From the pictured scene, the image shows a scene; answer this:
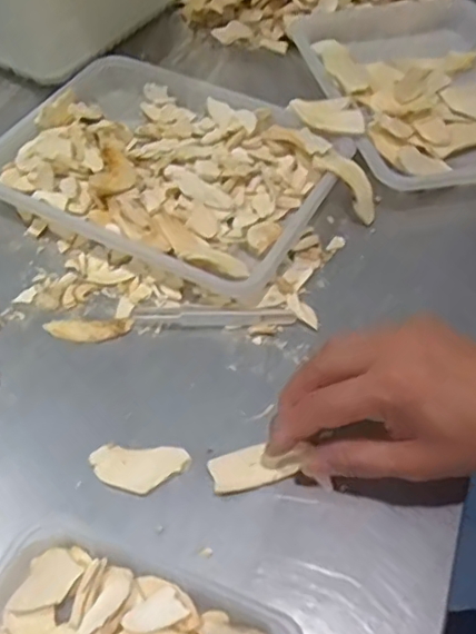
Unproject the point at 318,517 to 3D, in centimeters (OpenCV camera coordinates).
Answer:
(4.7, 11.7, 37.1)

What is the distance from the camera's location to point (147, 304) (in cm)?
45.7

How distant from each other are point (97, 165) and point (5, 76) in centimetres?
19.5

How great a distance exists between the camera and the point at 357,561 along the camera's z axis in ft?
1.174

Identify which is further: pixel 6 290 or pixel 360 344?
pixel 6 290

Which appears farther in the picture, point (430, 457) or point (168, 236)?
point (168, 236)

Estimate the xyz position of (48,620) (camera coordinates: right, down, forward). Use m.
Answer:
(-0.096, 0.153, 0.319)

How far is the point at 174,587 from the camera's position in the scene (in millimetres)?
326

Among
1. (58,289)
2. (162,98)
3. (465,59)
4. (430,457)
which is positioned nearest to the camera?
(430,457)

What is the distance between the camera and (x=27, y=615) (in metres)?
0.318

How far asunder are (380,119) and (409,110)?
0.080 feet

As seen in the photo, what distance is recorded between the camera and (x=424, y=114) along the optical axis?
1.821 feet

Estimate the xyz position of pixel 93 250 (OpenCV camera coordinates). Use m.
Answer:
(-0.109, -0.050, 0.486)

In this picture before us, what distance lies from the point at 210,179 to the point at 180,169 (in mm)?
26

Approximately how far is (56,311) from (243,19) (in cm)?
40.2

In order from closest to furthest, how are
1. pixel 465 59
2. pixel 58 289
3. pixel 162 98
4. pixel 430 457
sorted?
pixel 430 457 → pixel 58 289 → pixel 162 98 → pixel 465 59

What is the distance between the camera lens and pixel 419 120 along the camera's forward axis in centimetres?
55.1

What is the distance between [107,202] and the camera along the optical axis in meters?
0.494

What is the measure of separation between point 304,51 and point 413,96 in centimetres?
11.7

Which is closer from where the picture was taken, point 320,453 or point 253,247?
point 320,453

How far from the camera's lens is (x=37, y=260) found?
483 millimetres

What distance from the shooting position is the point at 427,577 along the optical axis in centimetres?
35.5

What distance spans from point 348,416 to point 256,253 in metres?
0.183
